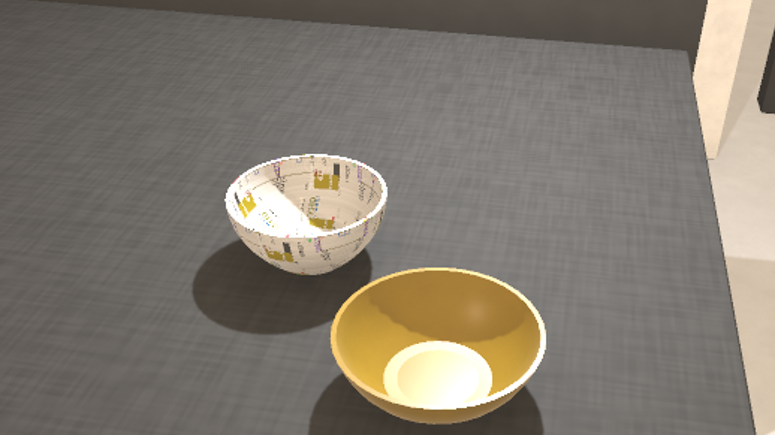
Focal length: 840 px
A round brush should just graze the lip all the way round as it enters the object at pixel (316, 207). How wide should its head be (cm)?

10

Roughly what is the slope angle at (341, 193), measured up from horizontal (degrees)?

61

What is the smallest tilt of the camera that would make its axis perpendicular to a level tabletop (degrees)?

57

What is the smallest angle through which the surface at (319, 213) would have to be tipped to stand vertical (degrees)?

41

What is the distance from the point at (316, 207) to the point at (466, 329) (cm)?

17

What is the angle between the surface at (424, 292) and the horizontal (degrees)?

63

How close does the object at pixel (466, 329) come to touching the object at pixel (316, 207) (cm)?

4

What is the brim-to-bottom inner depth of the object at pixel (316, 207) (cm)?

5

